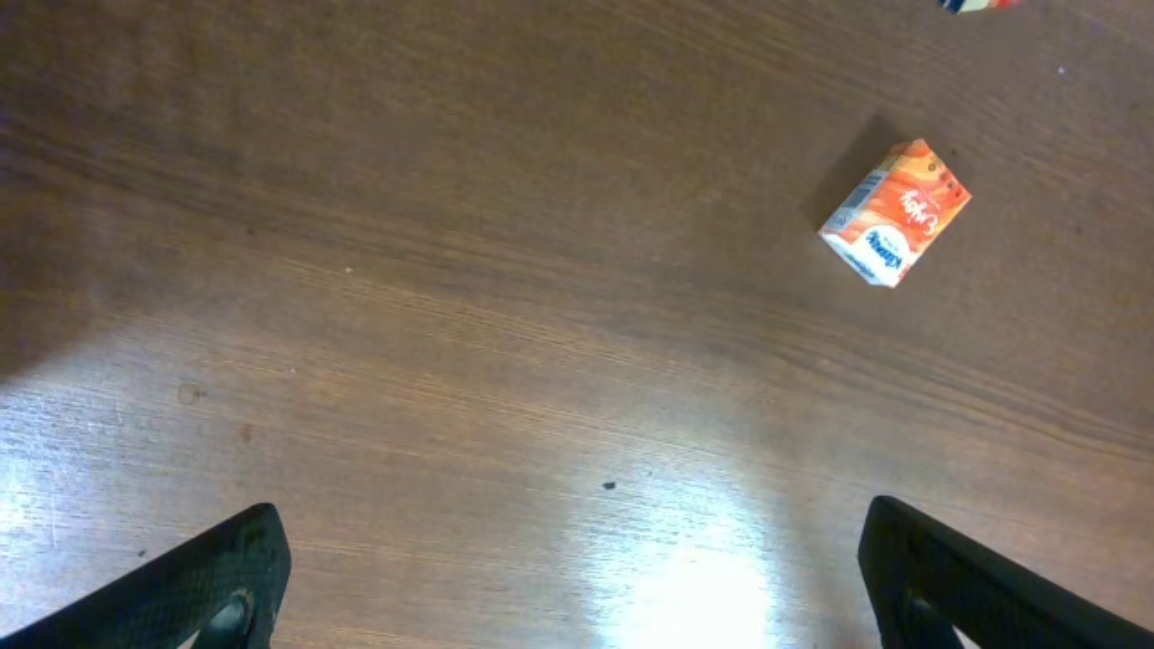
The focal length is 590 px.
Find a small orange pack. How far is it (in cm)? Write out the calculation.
Pixel: (911, 197)
Endpoints: (852, 264), (942, 161)
Apparent size = √((942 − 852)² + (264 − 161)²) = 137 px
Real size ≈ 8.0 cm
Depth = focal length × real size / apparent size = 590 × 8.0 / 137 = 34.5 cm
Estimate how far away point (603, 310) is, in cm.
35.2
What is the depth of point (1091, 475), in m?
0.467
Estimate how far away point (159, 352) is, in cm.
30.6
